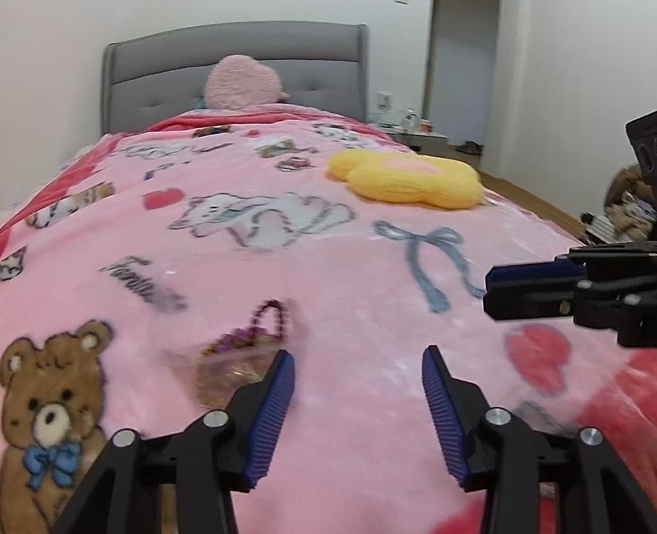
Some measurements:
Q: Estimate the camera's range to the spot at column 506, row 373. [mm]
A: about 218 millimetres
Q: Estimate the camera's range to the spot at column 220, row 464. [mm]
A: about 62 millimetres
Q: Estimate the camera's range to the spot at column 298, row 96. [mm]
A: about 1608 millimetres
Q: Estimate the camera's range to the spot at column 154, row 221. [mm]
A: about 451 millimetres
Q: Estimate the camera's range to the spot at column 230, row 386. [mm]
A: about 202 millimetres
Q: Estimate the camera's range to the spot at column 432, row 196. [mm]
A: about 539 millimetres
